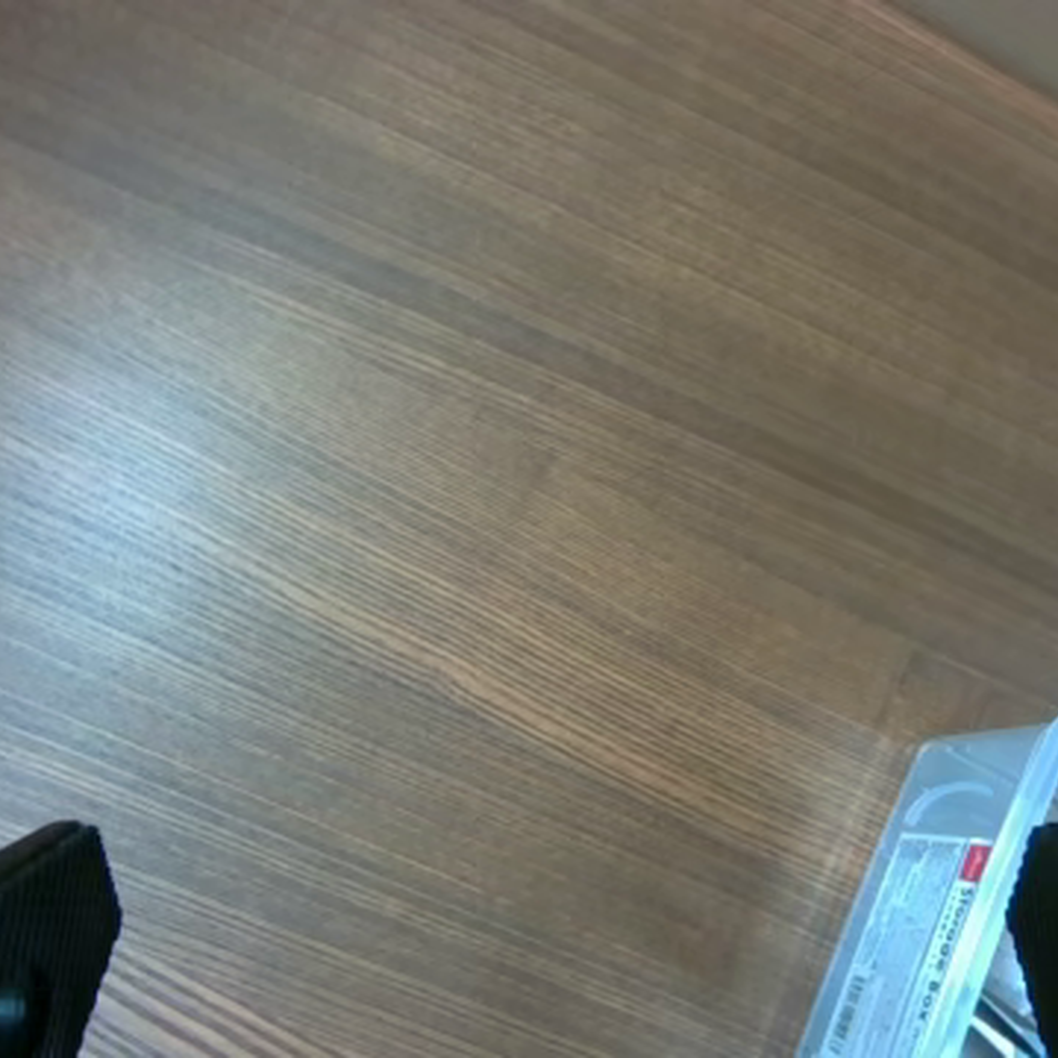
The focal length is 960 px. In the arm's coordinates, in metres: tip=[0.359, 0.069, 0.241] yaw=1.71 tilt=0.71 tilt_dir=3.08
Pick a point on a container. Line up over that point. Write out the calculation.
Container: at (906, 974)
Going straight down, the gripper lands at: (442, 790)
Error right in the image ≈ 0.141 m
Error up in the image ≈ -0.053 m
Image right, in the arm's axes = (cos(yaw), sin(yaw)) = (cos(1.71), sin(1.71)) = (-0.139, 0.990)
Image up, in the arm's axes = (-sin(yaw), cos(yaw)) = (-0.990, -0.139)
Move = error right · image right + error up · image up = 0.141 · (-0.139, 0.990) + (-0.053) · (-0.990, -0.139) = (0.033, 0.147) m
Target = tip + move = (0.359, 0.069) + (0.033, 0.147) = (0.392, 0.216) m
Length of the move = √(0.033² + 0.147²) = 0.151 m
Already lined up (within 0.02 m)? 0.151 ≥ 0.02, so no
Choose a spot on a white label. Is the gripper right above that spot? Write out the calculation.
White label: at (927, 894)
Going straight down, the gripper lands at: (442, 790)
Error right in the image ≈ 0.153 m
Error up in the image ≈ -0.031 m
Image right, in the arm's axes = (cos(yaw), sin(yaw)) = (cos(1.71), sin(1.71)) = (-0.139, 0.990)
Image up, in the arm's axes = (-sin(yaw), cos(yaw)) = (-0.990, -0.139)
Move = error right · image right + error up · image up = 0.153 · (-0.139, 0.990) + (-0.031) · (-0.990, -0.139) = (0.009, 0.156) m
Target = tip + move = (0.359, 0.069) + (0.009, 0.156) = (0.368, 0.225) m
Length of the move = √(0.009² + 0.156²) = 0.156 m
Lined up (within 0.02 m)? 0.156 ≥ 0.02, so no
